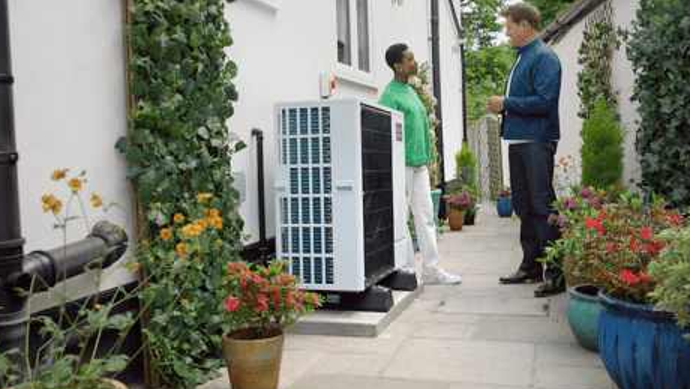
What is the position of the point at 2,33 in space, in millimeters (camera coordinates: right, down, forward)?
(-1176, -553, 2293)

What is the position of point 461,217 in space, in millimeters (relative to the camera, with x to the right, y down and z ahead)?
(1654, 312, 9418)

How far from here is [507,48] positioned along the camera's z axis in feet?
95.1

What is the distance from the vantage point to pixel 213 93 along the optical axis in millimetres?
3381

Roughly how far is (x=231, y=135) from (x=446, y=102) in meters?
8.61

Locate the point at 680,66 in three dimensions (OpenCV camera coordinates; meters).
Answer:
(2.26, -0.86, 4.37)

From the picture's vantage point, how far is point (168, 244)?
124 inches

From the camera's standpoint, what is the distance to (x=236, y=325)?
3.17 m

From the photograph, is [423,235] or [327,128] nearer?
[327,128]

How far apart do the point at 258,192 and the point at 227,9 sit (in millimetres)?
1211

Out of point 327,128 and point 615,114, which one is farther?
point 615,114

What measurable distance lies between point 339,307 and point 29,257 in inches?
91.3

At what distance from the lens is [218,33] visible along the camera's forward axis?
3470 millimetres

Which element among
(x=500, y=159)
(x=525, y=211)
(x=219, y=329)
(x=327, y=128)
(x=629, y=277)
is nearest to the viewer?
(x=629, y=277)

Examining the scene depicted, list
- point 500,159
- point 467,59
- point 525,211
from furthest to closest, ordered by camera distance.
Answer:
point 467,59 > point 500,159 > point 525,211

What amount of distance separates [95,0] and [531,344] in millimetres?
2897

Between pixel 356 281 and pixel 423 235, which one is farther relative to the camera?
pixel 423 235

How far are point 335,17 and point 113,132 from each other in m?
3.40

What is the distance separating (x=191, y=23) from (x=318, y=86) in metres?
2.42

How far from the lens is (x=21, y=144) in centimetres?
254

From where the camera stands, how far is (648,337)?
2564 millimetres

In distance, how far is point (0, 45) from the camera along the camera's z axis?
229 cm

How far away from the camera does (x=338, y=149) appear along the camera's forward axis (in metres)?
4.09
